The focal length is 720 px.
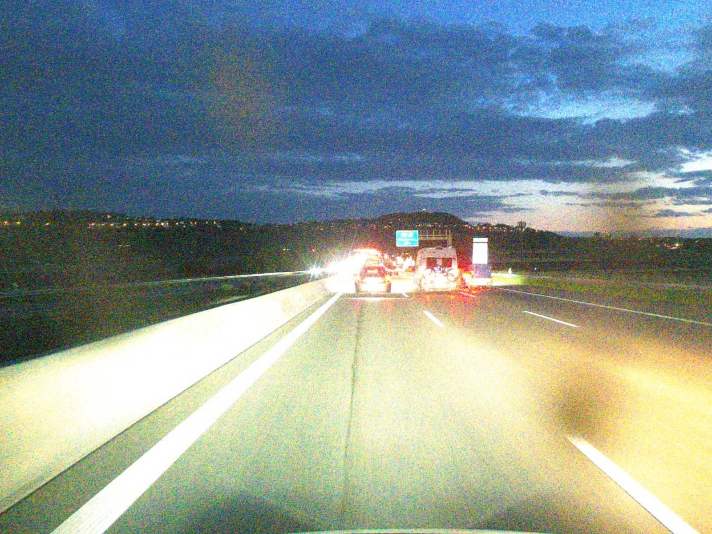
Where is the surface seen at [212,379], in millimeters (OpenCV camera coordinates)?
(-1894, 1427, 9627)

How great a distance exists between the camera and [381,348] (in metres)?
13.2

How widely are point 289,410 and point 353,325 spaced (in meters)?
10.9

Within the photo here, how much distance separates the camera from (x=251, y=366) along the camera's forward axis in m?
10.9

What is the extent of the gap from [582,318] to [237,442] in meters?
16.2

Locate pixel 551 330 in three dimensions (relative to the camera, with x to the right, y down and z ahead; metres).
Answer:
(4.60, 1.43, 16.71)

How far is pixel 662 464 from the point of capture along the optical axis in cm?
552

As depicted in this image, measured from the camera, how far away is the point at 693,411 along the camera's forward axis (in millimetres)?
7488

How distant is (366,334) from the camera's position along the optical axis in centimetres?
1581

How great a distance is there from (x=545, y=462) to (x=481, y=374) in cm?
460

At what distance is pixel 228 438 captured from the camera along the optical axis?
251 inches

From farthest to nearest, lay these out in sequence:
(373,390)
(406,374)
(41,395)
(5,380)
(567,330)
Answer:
(567,330), (406,374), (373,390), (41,395), (5,380)

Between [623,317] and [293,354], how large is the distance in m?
12.5

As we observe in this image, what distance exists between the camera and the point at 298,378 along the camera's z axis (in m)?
9.76

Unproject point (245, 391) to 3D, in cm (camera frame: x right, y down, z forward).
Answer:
(-133, 143, 878)

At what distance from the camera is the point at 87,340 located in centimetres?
750

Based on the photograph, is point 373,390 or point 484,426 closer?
point 484,426

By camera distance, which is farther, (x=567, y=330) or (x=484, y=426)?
(x=567, y=330)

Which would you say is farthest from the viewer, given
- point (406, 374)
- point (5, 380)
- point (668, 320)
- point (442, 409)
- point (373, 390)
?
point (668, 320)

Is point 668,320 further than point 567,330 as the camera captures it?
Yes

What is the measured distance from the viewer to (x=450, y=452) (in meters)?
5.89

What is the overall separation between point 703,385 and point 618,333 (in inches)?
288

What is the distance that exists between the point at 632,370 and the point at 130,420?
7.14m
